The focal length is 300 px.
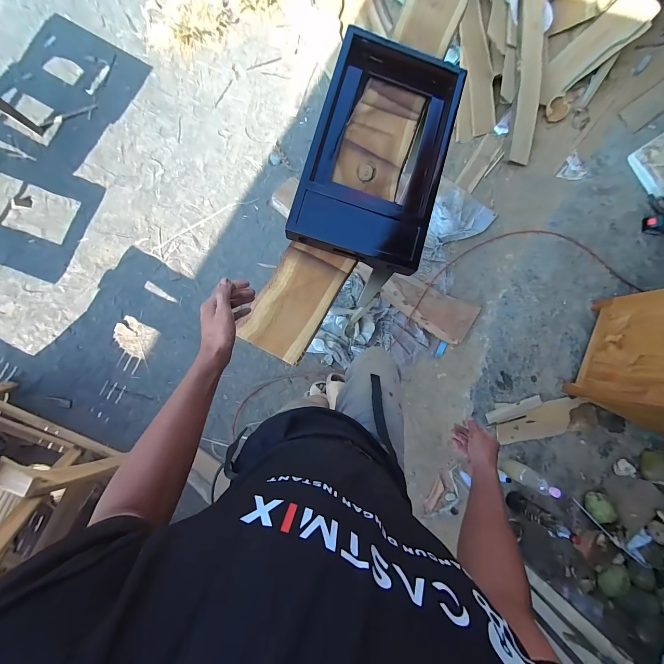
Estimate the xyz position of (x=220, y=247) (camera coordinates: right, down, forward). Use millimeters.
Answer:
(-541, -413, 1435)

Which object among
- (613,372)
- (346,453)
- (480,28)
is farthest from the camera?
(480,28)

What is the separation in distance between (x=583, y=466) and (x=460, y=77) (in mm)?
1669

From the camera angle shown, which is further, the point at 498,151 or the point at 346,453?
the point at 498,151

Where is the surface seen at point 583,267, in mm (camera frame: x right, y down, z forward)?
(1268, -324, 1491)

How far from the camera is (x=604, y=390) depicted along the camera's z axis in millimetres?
1263

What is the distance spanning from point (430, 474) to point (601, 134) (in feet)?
6.664

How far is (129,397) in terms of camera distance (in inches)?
52.33

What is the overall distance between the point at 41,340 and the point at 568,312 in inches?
96.73

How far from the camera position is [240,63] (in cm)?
145.7

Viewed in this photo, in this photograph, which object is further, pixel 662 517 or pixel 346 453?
pixel 662 517

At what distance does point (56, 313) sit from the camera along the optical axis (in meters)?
1.312

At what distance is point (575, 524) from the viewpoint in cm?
136.2

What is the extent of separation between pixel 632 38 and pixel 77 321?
2.916 metres

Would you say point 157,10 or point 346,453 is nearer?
point 346,453

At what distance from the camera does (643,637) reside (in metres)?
1.264

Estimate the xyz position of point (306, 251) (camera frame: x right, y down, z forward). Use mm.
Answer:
(-60, -188, 689)

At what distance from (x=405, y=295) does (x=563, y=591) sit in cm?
147.9

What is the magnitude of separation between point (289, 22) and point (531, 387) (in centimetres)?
216.9

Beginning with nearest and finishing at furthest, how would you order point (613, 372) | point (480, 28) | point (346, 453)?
1. point (346, 453)
2. point (613, 372)
3. point (480, 28)

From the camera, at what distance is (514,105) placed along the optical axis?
1491 mm

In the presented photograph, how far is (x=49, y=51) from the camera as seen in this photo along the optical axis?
1325 millimetres

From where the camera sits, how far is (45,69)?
51.83 inches
